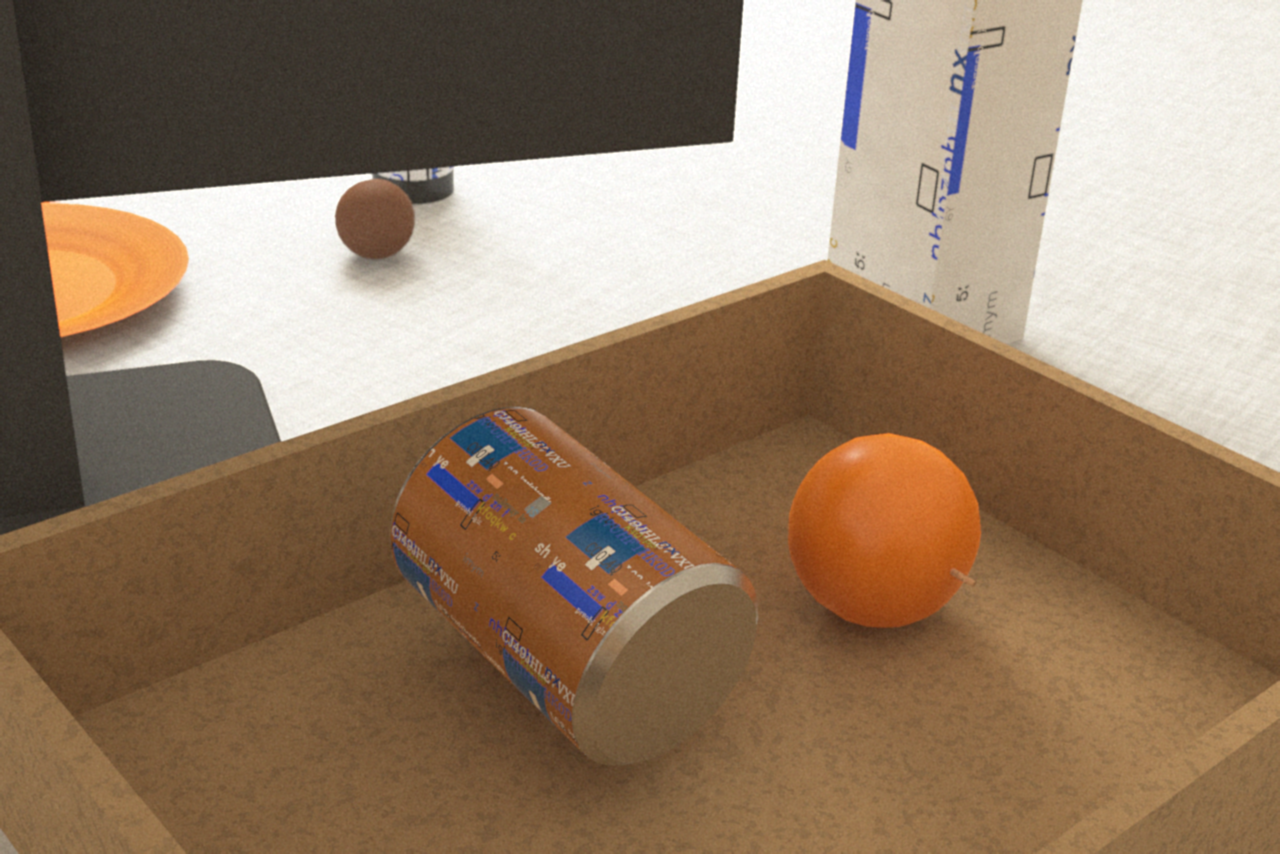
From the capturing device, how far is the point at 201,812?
522 millimetres

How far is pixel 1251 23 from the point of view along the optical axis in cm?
138.6

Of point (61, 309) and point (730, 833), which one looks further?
point (61, 309)

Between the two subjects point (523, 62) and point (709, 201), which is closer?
point (523, 62)

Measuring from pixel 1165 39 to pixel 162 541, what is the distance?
1.03 meters

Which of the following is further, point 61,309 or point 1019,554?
point 61,309

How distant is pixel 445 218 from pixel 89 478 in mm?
329

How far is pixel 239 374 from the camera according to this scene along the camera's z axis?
75.7cm

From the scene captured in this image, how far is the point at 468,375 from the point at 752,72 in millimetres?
511

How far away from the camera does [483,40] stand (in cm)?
65.0

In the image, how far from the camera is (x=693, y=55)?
68.4 centimetres

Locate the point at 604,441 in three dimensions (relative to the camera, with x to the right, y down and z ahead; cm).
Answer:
(-1.4, 0.6, 67.7)

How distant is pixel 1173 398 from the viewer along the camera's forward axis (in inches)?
31.43

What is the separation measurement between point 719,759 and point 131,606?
203 millimetres

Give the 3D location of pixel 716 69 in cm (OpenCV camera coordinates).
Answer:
(3.2, -14.8, 69.1)

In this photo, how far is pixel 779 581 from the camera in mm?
645

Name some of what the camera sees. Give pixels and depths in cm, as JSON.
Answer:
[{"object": "ball", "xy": [374, 219], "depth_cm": 87.0}]

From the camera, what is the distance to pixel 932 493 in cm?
58.5
